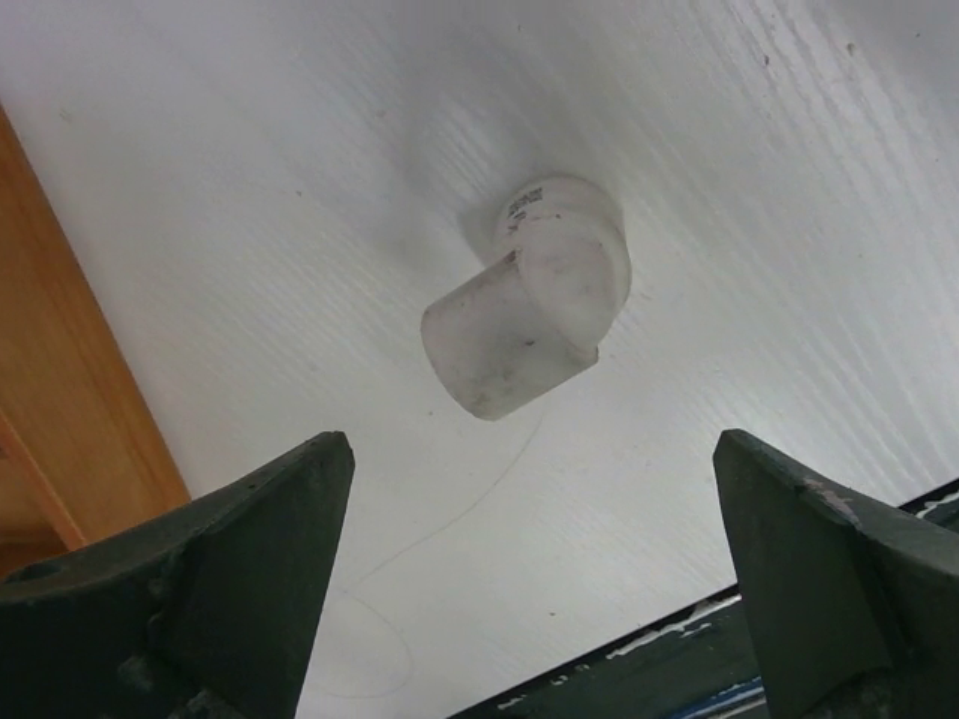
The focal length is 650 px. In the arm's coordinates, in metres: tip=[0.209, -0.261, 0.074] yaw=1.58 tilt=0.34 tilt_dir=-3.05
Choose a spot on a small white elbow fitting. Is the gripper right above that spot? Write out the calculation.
Small white elbow fitting: at (514, 330)
Spot straight below the gripper: (539, 316)
Error right in the image ≈ -0.004 m
Error up in the image ≈ 0.025 m, after correcting for the viewing angle (in raw pixels, the point is below the landing spot)
Image right, in the arm's axes = (cos(yaw), sin(yaw)) = (cos(1.58), sin(1.58)) = (-0.009, 1.000)
Image up, in the arm's axes = (-sin(yaw), cos(yaw)) = (-1.000, -0.009)
Move = error right × image right + error up × image up = -0.004 × (-0.009, 1.000) + 0.025 × (-1.000, -0.009) = (-0.025, -0.004) m
Target = tip + move = (0.209, -0.261) + (-0.025, -0.004) = (0.184, -0.265) m
Distance to move = √((-0.025)² + (-0.004)²) = 0.025 m
Lined up (within 0.02 m)? 0.025 ≥ 0.02, so no
